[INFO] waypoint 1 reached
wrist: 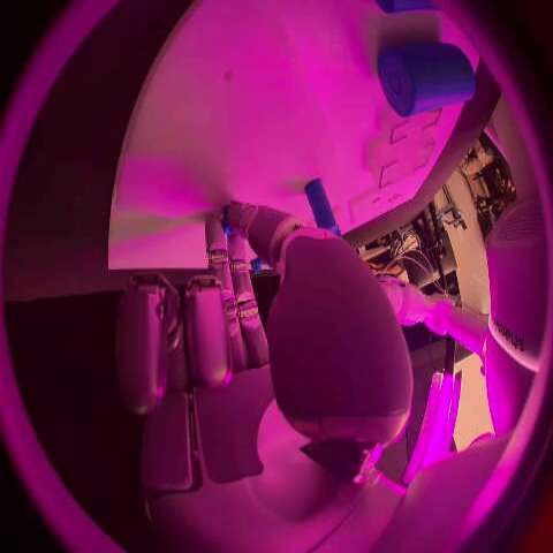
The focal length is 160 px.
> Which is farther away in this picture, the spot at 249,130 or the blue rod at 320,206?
The blue rod at 320,206 is further.
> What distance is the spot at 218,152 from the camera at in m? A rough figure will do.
The depth is 0.08 metres.
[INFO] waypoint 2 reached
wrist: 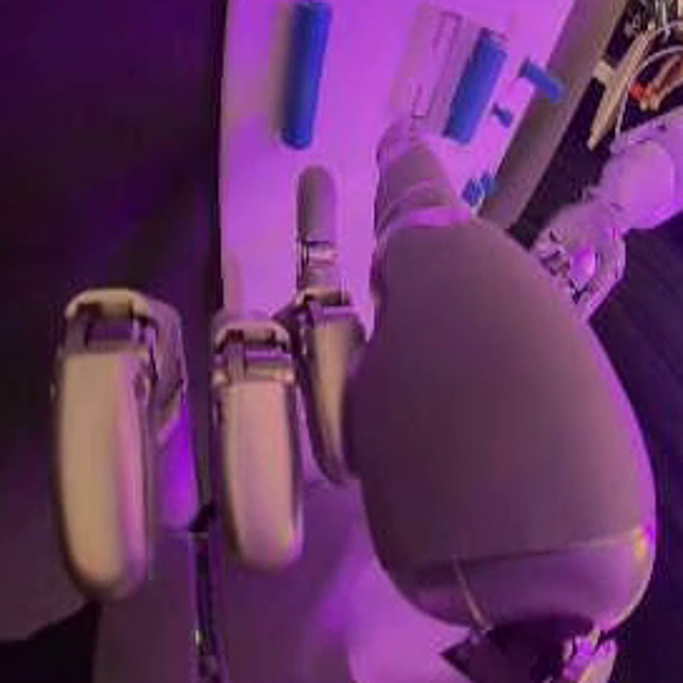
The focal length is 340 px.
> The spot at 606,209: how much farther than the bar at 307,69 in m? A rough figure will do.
I'd say 0.22 metres.
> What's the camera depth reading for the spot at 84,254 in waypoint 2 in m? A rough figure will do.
Somewhere near 0.12 metres.
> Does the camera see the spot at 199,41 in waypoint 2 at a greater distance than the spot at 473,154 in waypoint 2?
no
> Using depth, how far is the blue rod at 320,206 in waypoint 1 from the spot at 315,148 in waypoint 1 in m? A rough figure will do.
That's roughly 0.04 metres.
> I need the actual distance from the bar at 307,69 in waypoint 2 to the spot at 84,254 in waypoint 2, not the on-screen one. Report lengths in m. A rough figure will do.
It comes to 0.11 metres.
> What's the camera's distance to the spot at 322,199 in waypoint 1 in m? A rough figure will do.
It's 0.11 metres away.
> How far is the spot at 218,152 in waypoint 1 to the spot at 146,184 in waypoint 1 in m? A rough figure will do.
approx 0.05 metres
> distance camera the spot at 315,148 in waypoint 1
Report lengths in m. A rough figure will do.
That's 0.10 metres.
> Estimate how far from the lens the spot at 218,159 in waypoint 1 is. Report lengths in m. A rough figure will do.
Somewhere near 0.08 metres.
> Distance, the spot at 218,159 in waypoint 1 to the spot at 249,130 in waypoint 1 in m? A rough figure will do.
Just about 0.02 metres.
